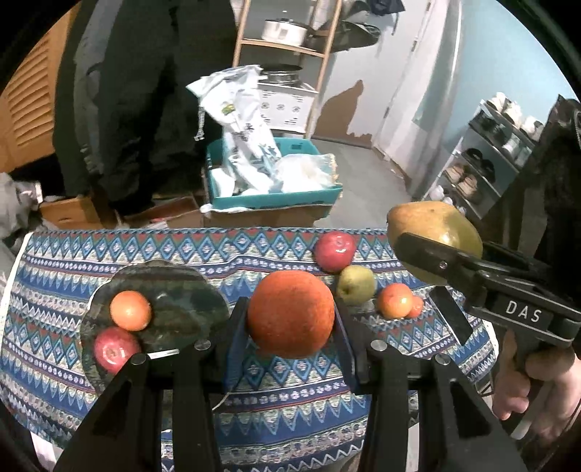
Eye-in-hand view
(1) Of left or right, which half of the picture lacks the red round fruit at (x=416, y=300)?
Solution: Left
(2) To push the dark patterned plate at (x=188, y=308) off the nearer of the photo's left and right edges, which side of it do I poke, left or right?
Solution: Right
